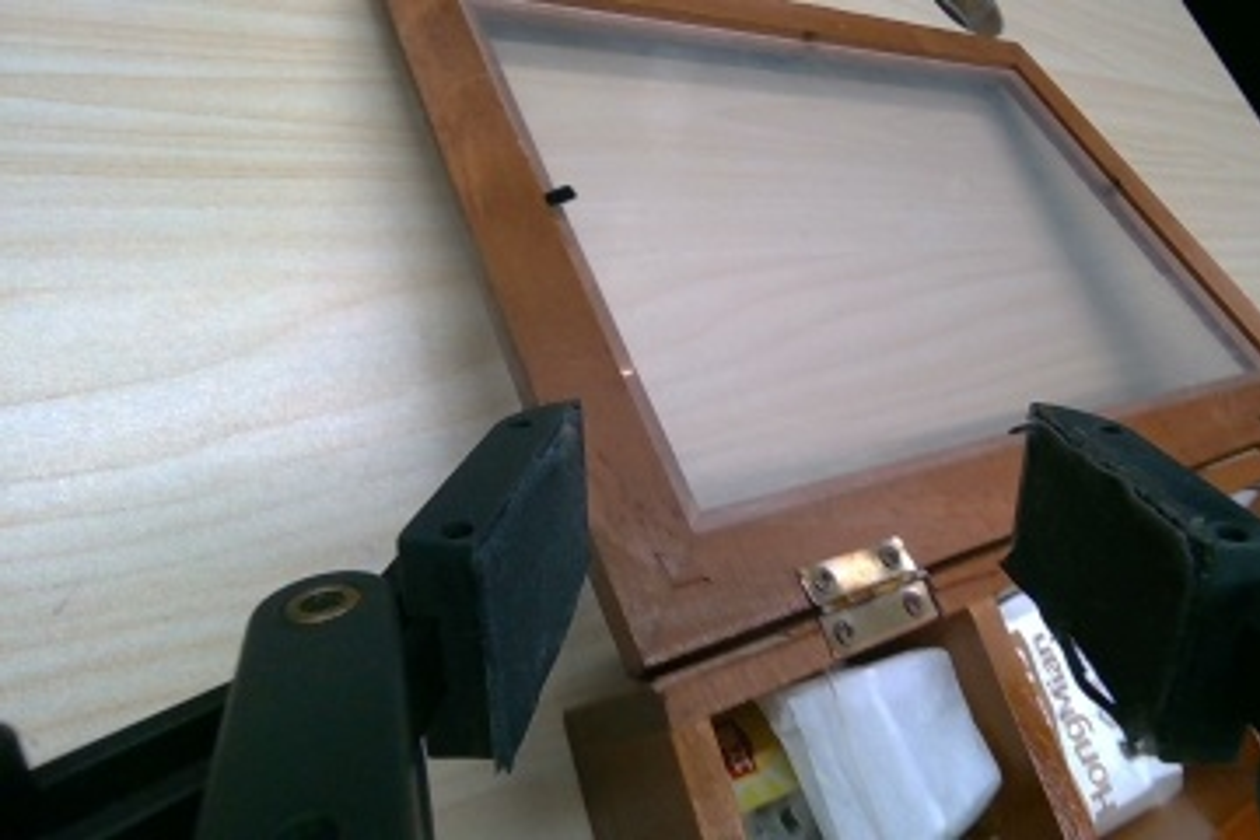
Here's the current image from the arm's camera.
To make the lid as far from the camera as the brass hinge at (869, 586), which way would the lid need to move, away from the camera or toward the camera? toward the camera
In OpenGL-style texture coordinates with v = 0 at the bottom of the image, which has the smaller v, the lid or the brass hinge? the brass hinge
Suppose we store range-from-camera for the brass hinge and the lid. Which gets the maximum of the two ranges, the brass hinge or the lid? the lid
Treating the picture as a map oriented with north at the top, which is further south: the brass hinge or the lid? the brass hinge
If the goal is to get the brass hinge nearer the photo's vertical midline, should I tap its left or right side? right
